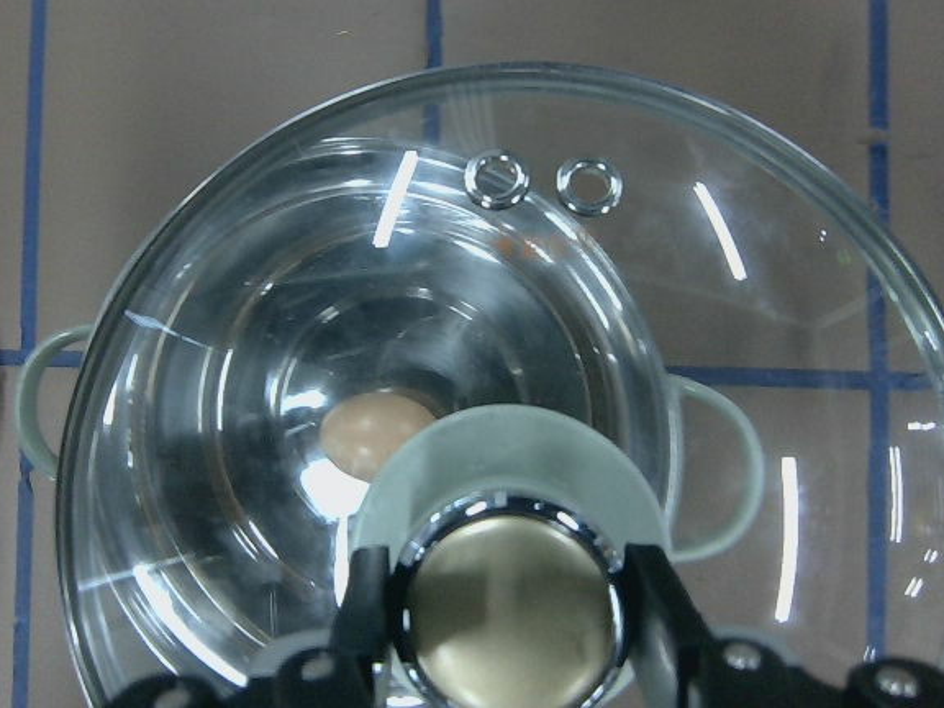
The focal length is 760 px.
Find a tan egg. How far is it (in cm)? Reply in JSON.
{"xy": [367, 428], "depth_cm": 25.1}
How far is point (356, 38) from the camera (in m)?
0.44
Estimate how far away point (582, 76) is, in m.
0.20
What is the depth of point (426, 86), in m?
0.21
